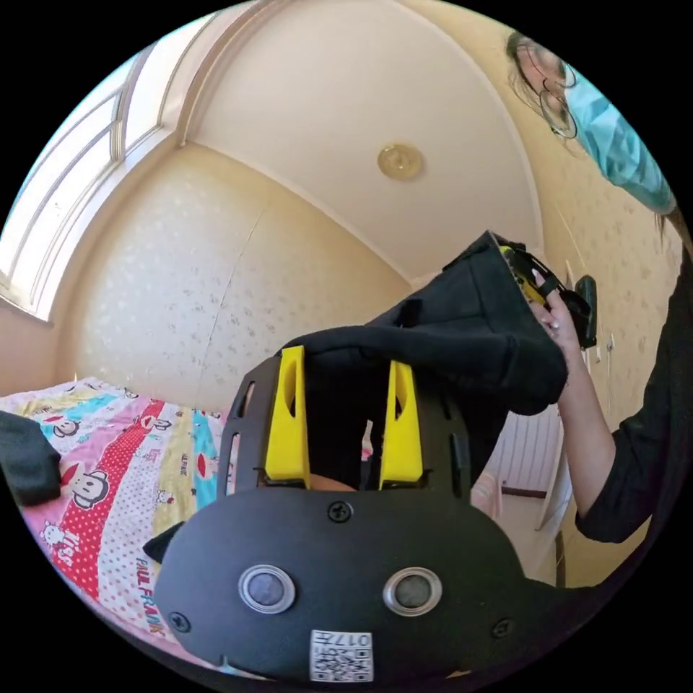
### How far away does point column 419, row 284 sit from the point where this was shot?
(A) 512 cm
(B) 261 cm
B

